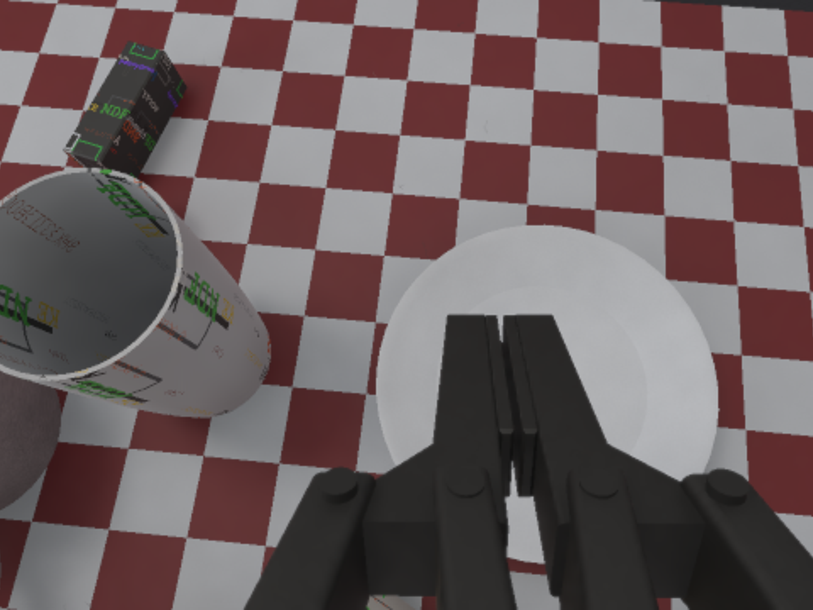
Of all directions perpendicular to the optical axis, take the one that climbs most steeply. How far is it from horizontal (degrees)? Roughly 18°.
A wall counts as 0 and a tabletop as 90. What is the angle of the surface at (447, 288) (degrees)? Roughly 60°.
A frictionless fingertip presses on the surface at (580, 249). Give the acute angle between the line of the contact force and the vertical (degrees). Roughly 30°.
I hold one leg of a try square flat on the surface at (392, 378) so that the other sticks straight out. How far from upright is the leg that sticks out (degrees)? Roughly 31°.
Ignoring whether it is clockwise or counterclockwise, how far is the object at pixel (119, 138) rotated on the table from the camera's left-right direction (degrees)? Roughly 70°.
